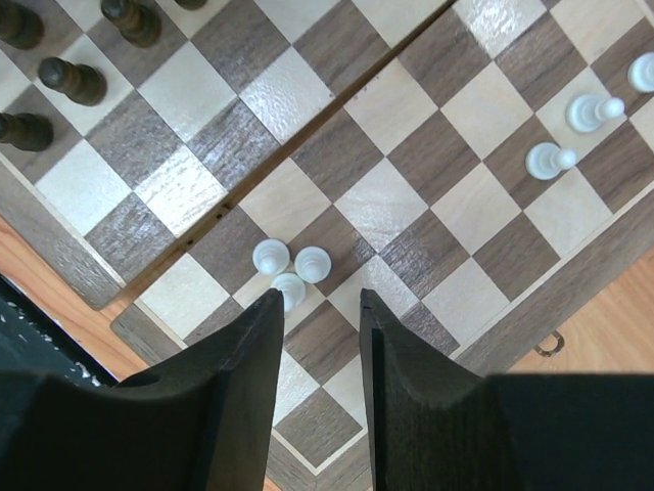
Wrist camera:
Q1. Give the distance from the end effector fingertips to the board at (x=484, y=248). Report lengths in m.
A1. About 0.09 m

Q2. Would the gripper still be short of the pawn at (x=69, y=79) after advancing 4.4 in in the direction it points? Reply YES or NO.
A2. NO

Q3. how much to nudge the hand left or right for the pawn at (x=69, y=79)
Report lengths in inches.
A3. Left 4 in

